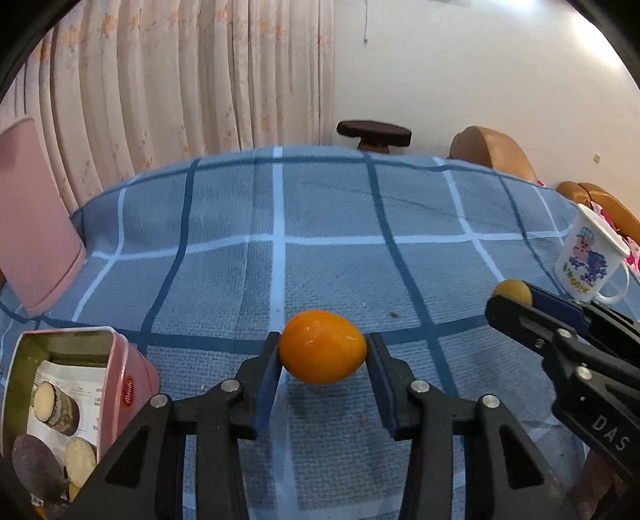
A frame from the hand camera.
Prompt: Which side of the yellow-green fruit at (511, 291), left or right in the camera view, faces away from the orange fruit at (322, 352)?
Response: right

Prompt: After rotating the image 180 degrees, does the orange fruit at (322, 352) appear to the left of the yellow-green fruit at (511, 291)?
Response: no

